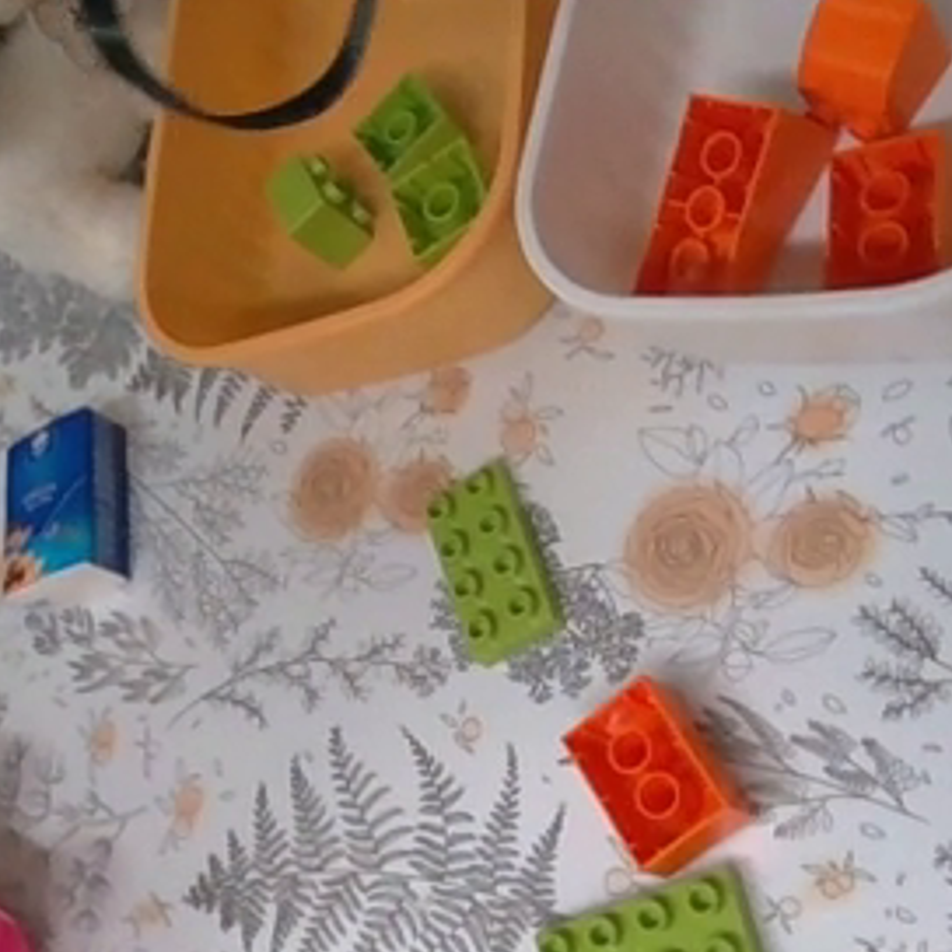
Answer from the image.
Suppose another picture is butted against this photo's right edge. Is the orange brick located at 876,54 nearer that shared border than the opposite edge?
Answer:
Yes.
Is pulling the red lego located at 649,768 to the left in the photo a way to move it away from the orange brick located at 876,54?
Answer:
Yes.
